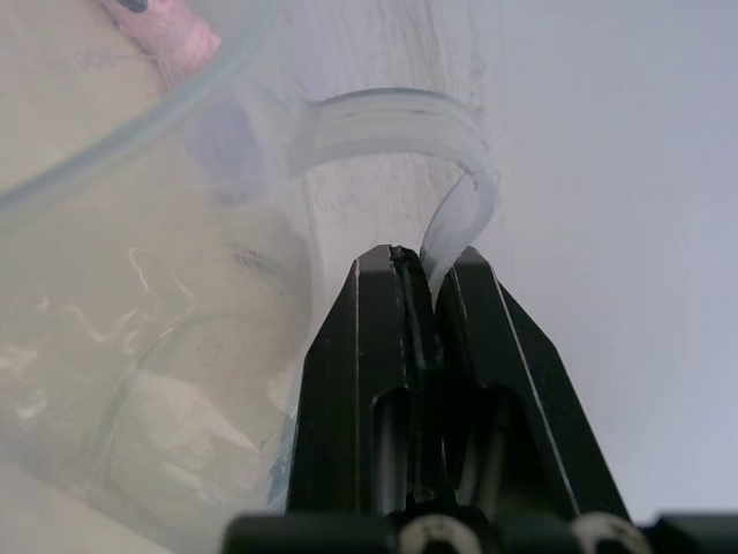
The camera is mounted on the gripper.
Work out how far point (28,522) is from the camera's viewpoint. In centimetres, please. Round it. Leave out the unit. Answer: 13
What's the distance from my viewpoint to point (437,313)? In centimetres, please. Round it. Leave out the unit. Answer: 7
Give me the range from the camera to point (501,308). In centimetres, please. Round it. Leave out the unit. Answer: 7
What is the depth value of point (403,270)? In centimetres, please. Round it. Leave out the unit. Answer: 7
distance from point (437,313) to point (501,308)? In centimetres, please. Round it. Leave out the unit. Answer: 1
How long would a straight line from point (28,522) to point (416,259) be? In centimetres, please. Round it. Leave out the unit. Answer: 15
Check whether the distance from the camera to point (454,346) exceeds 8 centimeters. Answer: no
